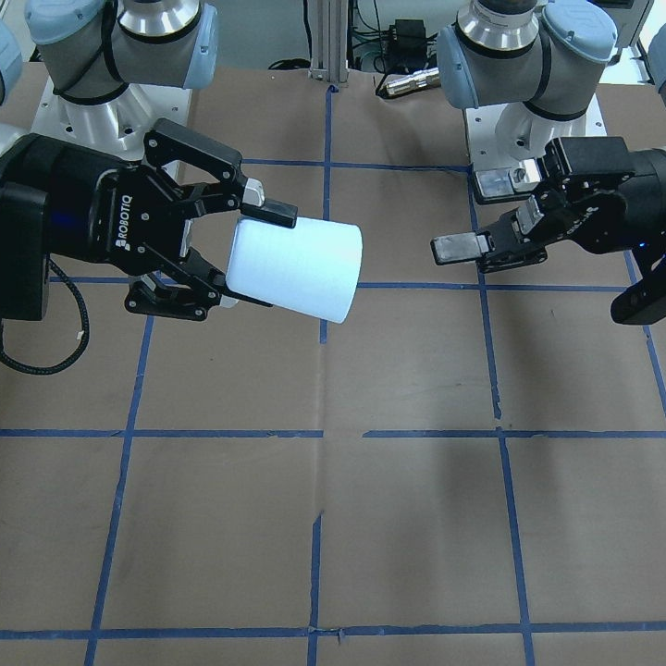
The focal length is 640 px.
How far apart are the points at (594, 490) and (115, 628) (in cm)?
59.9
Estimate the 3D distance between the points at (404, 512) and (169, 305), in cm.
45.0
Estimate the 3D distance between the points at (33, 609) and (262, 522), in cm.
26.8
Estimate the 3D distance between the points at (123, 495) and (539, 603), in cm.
52.0
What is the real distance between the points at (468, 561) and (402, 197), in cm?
57.7
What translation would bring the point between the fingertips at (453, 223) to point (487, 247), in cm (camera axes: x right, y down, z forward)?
3.3, 1.0, 5.3
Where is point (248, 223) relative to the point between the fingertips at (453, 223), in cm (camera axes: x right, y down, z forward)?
-14.1, 0.4, -2.4
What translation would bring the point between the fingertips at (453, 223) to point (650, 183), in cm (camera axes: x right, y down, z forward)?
14.1, -2.9, 0.2
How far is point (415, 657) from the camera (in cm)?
72.2
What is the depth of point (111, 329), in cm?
91.2
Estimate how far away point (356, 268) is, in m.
0.440
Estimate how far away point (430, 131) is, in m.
1.141
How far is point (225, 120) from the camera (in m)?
1.137
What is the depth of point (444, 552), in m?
0.782
